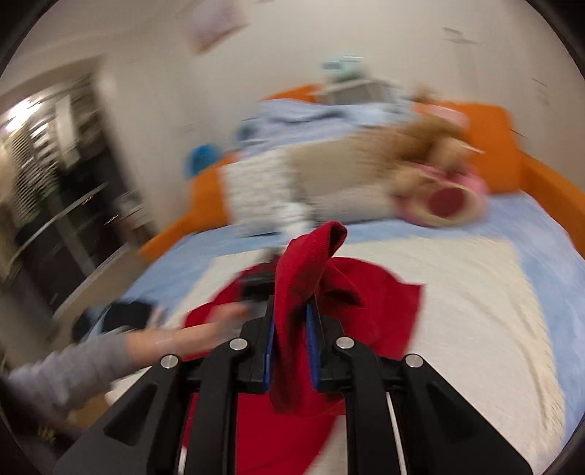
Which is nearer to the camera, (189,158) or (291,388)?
(291,388)

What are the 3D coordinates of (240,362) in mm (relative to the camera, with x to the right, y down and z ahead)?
(-19, 45, 74)

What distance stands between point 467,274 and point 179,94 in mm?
2087

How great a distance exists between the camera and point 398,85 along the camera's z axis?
830 millimetres

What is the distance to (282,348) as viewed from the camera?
0.09 m

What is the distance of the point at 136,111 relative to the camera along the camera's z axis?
1.29 meters

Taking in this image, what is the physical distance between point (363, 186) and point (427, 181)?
23.7cm

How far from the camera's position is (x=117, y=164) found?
88.43 inches

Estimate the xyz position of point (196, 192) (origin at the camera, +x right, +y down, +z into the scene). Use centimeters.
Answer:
(-66.3, -34.6, 143.4)

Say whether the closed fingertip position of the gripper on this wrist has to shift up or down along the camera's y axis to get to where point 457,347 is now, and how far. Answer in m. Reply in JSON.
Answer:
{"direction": "down", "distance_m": 0.153}

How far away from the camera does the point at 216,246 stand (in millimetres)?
1168

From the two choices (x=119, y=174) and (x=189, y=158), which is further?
(x=119, y=174)

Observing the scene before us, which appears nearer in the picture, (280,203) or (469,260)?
(469,260)

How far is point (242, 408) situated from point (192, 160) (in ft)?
5.80

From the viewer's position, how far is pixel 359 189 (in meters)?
0.78

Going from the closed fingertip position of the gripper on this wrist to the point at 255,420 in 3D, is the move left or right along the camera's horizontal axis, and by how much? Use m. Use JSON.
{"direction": "left", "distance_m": 0.066}

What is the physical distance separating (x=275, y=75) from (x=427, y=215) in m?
1.15

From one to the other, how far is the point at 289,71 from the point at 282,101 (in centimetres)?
22.5

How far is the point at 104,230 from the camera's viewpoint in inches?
90.33

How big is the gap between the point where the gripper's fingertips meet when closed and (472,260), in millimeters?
566

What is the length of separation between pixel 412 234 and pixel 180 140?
6.231 feet

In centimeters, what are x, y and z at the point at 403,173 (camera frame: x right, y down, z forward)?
(37.4, -23.0, 66.3)

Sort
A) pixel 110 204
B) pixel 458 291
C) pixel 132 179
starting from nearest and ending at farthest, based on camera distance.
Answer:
1. pixel 458 291
2. pixel 132 179
3. pixel 110 204

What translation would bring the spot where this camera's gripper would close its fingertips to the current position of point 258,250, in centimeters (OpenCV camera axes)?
(-14.2, -0.1, 80.9)

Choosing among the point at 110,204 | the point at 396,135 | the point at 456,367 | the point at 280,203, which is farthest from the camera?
the point at 110,204

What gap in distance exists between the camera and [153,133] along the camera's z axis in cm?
147.8

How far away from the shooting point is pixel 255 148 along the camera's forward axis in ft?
3.67
